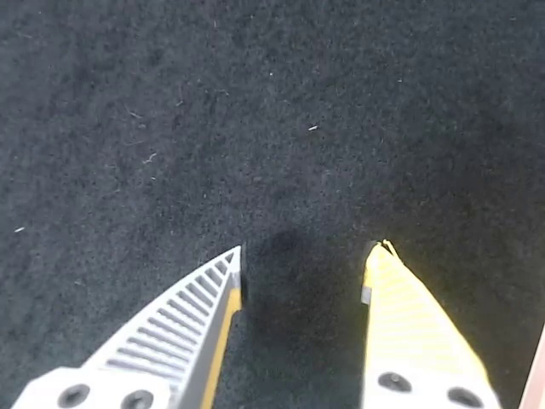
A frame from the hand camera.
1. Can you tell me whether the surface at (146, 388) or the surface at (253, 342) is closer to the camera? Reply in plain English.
The nearer to the camera, of the surface at (146, 388) and the surface at (253, 342), is the surface at (146, 388).
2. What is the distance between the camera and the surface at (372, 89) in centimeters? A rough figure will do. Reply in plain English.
Looking through the camera, the surface at (372, 89) is about 15 centimetres away.
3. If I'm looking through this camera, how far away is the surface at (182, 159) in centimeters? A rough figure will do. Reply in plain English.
The z-distance from the camera to the surface at (182, 159) is 15 centimetres.
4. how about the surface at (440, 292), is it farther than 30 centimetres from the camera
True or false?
false
